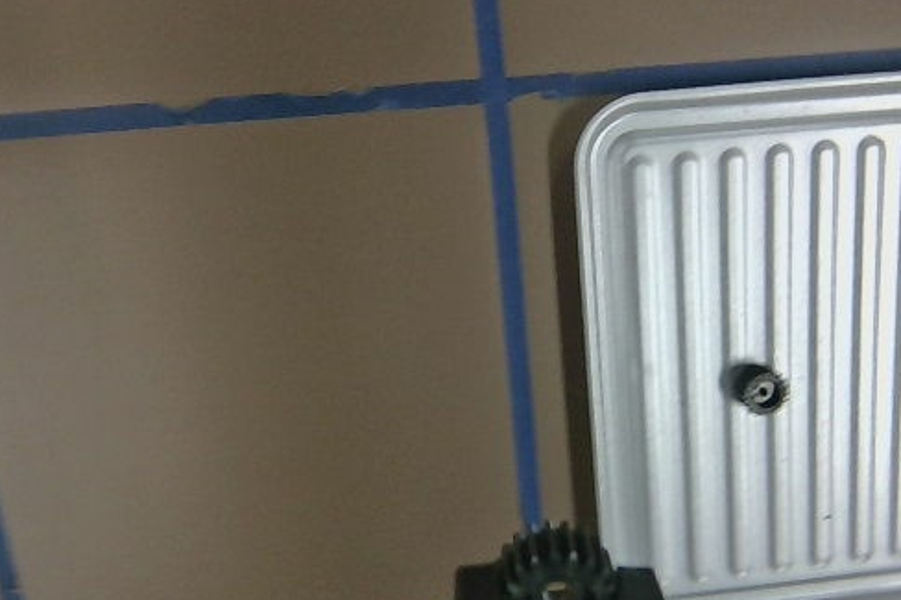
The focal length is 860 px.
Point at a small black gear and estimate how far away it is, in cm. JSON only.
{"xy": [556, 567], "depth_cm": 14.8}
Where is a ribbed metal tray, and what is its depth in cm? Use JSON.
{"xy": [828, 231], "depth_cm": 37.4}
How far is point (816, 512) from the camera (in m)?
0.408
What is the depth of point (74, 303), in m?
0.359
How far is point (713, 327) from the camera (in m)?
0.380
